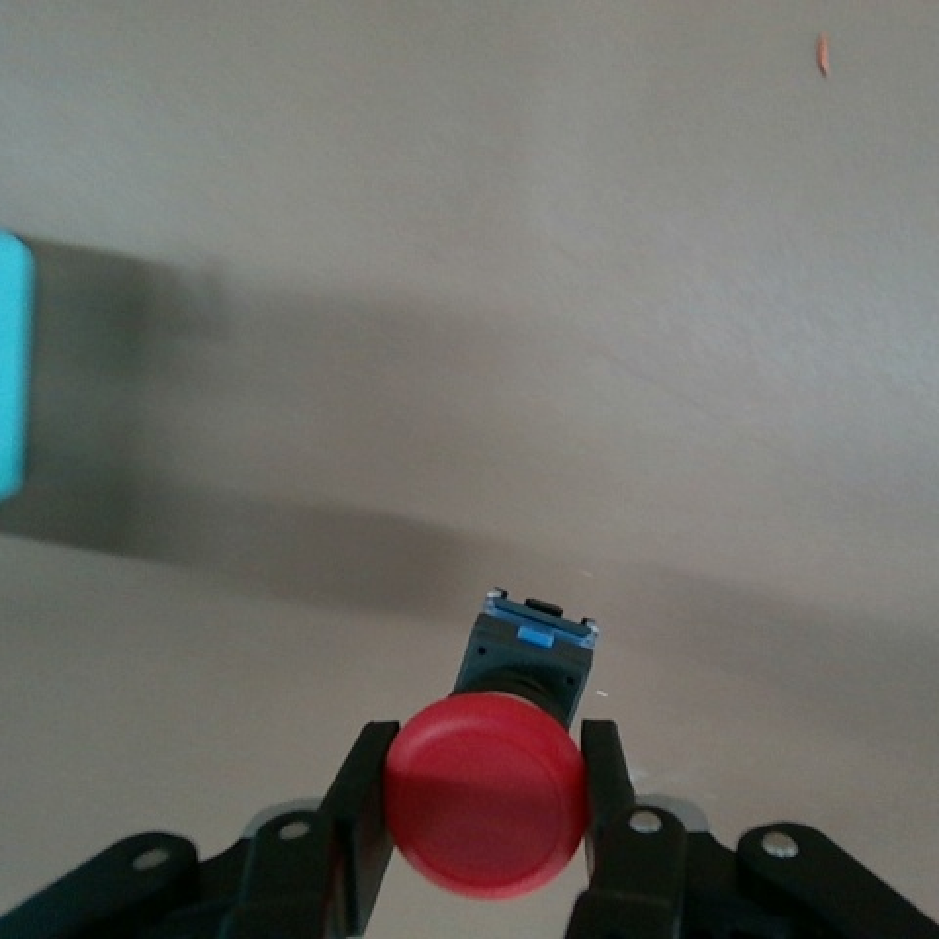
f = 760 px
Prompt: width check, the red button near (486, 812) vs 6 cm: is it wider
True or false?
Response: False.

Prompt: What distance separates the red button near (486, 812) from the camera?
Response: It's about 14 cm away.

